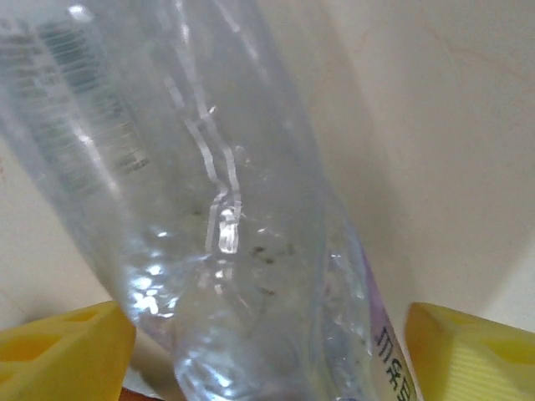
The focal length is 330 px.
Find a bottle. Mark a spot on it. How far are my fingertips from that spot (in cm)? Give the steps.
Where the fingertips would meet: at (270, 317), depth: about 9.4 cm
Bottle: at (155, 120), depth: about 9.7 cm
Forward = object depth - fingertip depth = 9.7 - 9.4 = 0.3 cm
Right of the fingertips: about -3.4 cm
Down from the fingertips: about -5.7 cm
Distance = sqrt(forward^2 + right^2 + down^2) = sqrt(0.3^2 + (-3.4)^2 + (-5.7)^2) = 6.6 cm
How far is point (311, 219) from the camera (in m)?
0.105
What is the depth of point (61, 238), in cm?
11.0
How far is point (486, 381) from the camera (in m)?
0.061
